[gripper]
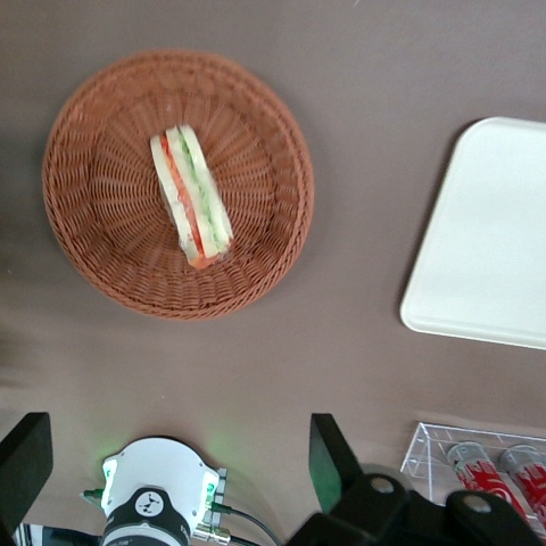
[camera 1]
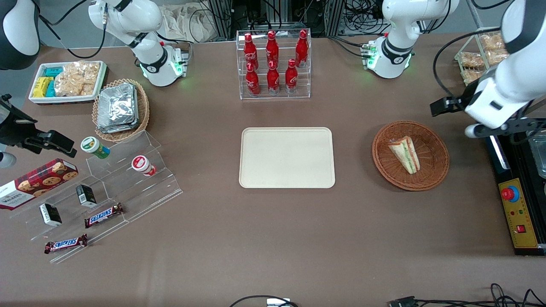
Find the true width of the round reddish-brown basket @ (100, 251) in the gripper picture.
29.1 centimeters
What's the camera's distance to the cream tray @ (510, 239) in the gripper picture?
52.0 centimeters
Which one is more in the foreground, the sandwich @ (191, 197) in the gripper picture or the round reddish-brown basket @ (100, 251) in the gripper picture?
the sandwich
